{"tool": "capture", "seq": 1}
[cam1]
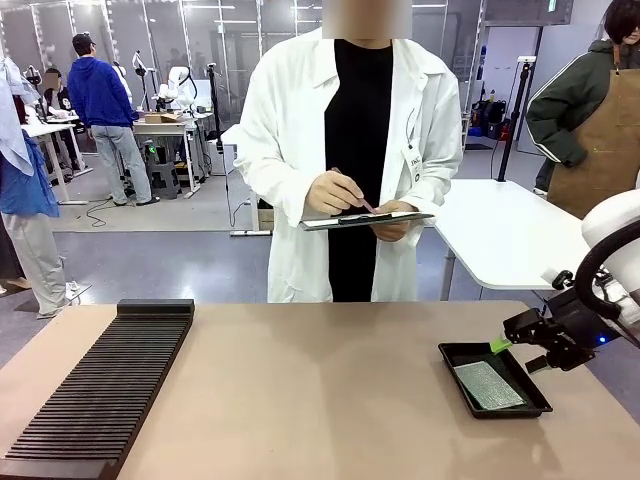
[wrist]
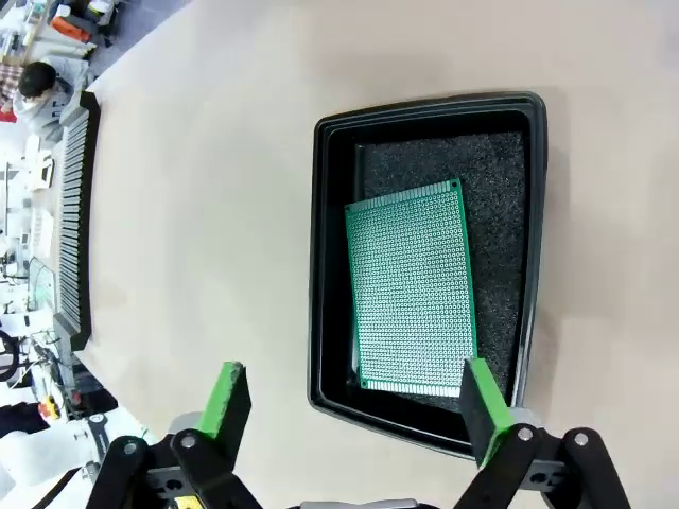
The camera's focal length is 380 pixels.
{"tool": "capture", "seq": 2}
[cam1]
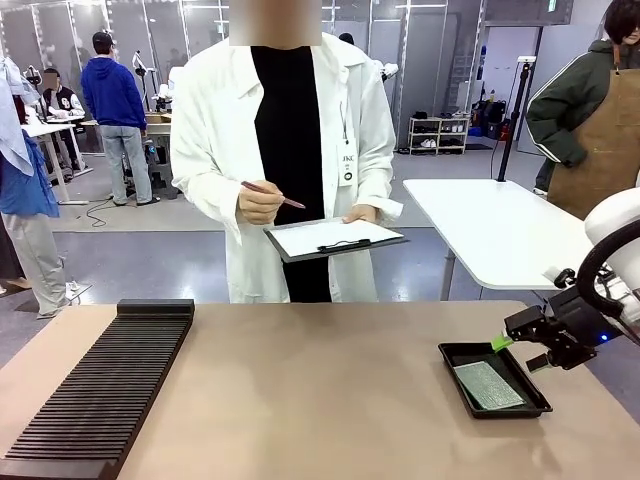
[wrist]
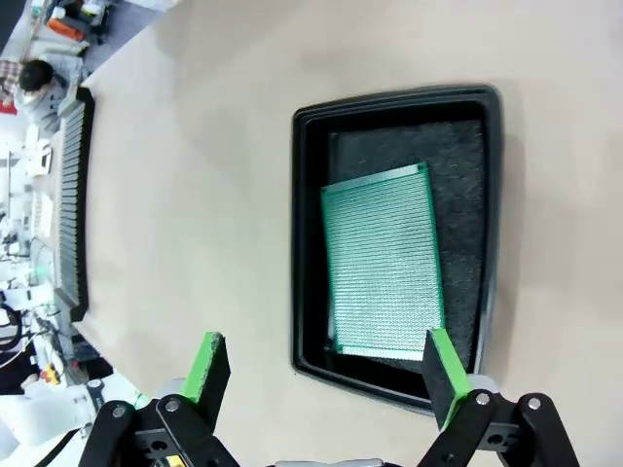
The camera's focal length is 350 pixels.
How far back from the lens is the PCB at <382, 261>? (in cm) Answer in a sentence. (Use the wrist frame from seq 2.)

The scene depth at the PCB at <382, 261> is 22.0 centimeters.

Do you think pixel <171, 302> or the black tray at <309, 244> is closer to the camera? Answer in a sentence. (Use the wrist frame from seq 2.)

Of pixel <171, 302> and the black tray at <309, 244>, nearest the camera position is the black tray at <309, 244>.

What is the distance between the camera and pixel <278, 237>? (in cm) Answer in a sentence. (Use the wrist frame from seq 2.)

The scene depth at pixel <278, 237> is 29.0 centimeters.

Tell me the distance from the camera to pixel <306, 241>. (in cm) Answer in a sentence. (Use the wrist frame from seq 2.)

The photo places pixel <306, 241> at a depth of 23.6 centimeters.

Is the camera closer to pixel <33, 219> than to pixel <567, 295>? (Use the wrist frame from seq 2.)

nope

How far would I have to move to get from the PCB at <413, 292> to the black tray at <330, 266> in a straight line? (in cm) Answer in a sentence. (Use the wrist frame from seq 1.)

The distance of the PCB at <413, 292> from the black tray at <330, 266> is about 5.3 centimeters.

